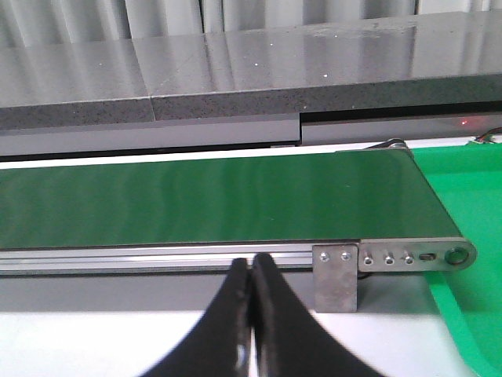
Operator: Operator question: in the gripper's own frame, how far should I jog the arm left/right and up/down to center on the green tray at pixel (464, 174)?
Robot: Shift 25.7 centimeters to the right and 8.6 centimeters down.
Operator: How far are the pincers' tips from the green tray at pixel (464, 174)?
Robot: Around 43.2 centimeters, I'd say.
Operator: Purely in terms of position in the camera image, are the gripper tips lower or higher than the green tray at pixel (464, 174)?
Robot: In the camera image, the gripper tips appear lower than the green tray at pixel (464, 174).
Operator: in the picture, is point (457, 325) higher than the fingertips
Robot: No.
